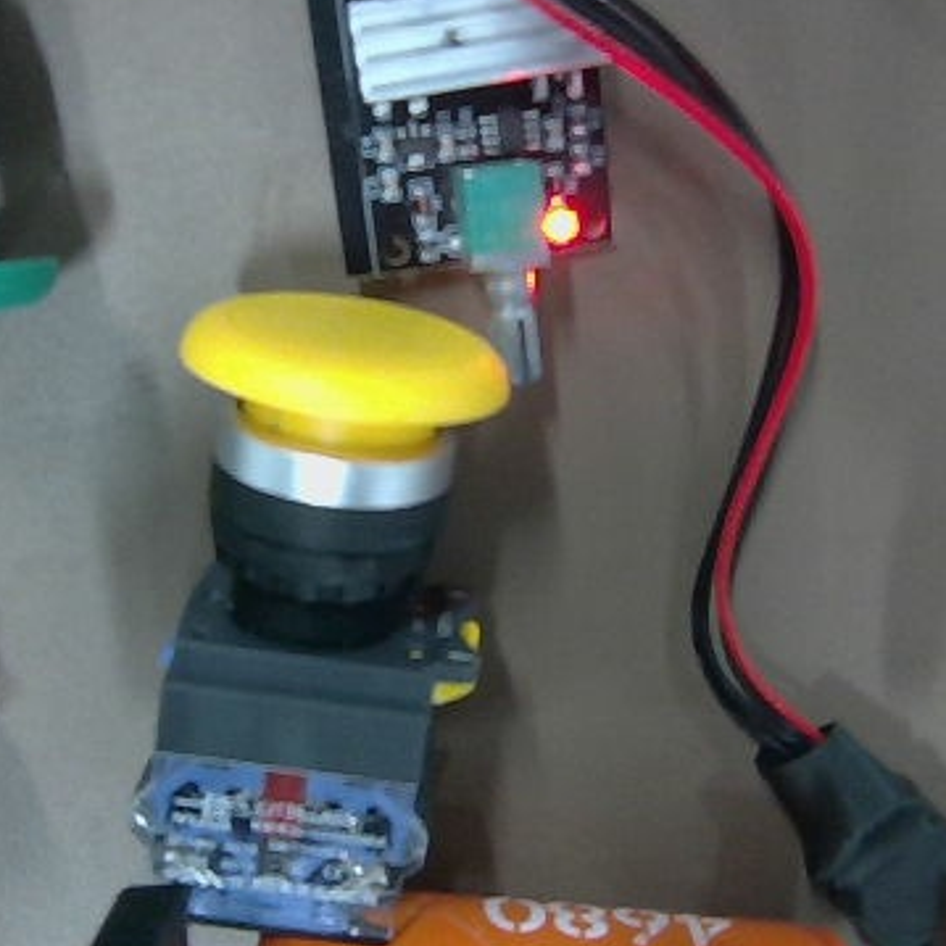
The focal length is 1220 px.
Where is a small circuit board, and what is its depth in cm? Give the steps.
Position in the image: (451, 80)
Edges: (317, 65), (582, 43)
Size in the image = √((582 - 317)² + (65 - 43)²) = 266 px
Real size ≈ 3.2 cm
Distance = focal length × real size / size in the image = 1220 × 3.2 / 266 = 14.7 cm
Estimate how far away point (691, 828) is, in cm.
18.5
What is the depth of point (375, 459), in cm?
13.8
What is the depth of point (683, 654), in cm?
17.8
